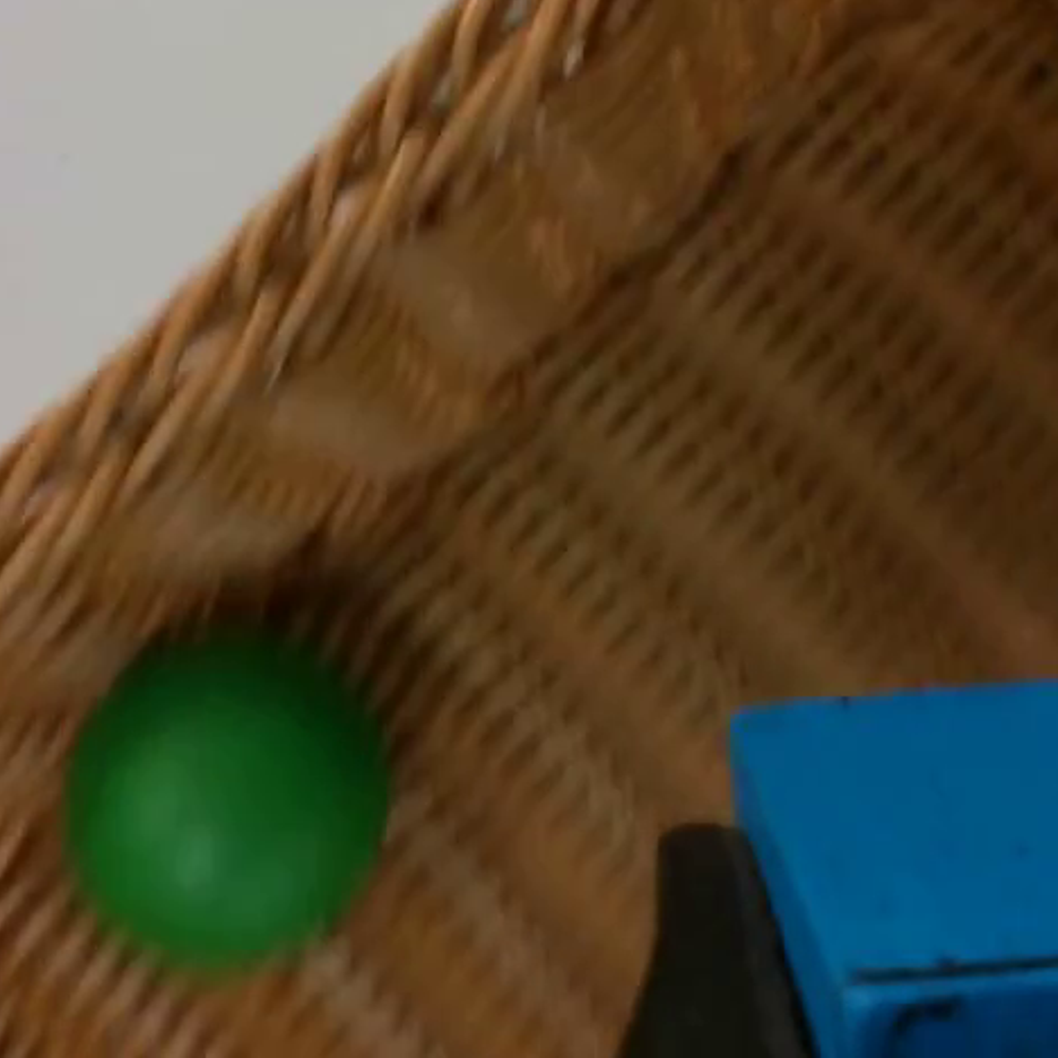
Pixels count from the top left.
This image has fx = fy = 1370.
Of the blue block and the green ball, the lower depth value goes to the blue block.
The span of the green ball from edge to edge is 41 mm.
The range from the camera to the basket is 201 mm.
